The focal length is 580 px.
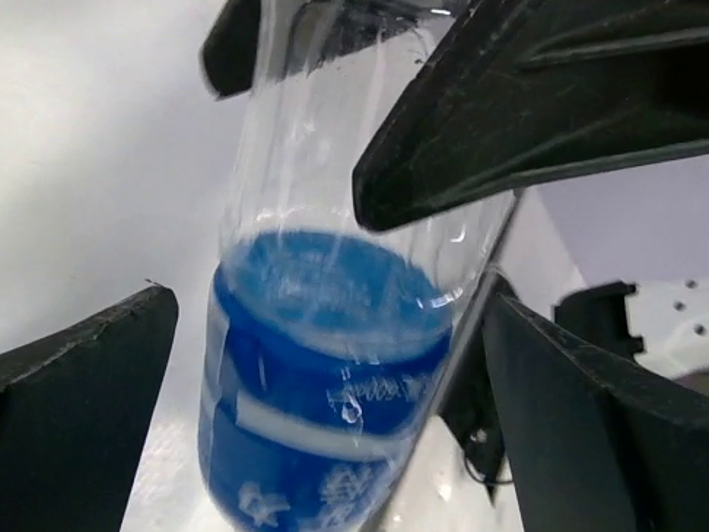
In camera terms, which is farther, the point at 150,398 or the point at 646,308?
the point at 646,308

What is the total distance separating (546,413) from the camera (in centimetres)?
10.4

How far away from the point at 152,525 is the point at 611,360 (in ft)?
0.81

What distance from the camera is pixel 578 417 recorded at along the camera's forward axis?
90mm

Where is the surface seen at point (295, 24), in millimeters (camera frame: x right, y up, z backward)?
(-15, 60, -138)

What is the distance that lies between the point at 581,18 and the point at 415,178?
0.127 feet

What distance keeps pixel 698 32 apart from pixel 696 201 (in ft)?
2.19

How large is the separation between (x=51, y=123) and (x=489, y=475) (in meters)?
0.41

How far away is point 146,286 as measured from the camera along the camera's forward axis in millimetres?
300

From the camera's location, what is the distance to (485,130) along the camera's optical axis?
0.10m

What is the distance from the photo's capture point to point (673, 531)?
0.216 ft

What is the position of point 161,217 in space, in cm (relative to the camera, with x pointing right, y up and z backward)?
(-10.7, 2.7, -31.6)

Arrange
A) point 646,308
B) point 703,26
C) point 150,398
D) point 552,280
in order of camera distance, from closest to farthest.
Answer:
point 703,26 < point 150,398 < point 646,308 < point 552,280

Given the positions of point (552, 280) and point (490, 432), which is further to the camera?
point (552, 280)

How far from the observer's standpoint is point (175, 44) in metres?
0.35

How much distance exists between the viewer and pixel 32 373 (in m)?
0.09

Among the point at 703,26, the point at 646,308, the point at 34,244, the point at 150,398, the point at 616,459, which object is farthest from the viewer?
the point at 646,308

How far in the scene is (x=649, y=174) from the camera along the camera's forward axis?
0.67m

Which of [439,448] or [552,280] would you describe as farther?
[552,280]

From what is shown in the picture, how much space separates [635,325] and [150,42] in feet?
1.27

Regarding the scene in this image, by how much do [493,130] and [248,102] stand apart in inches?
12.53

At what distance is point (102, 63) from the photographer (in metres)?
0.31

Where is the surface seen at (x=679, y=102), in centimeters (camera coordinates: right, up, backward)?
(6.6, 3.3, -11.4)
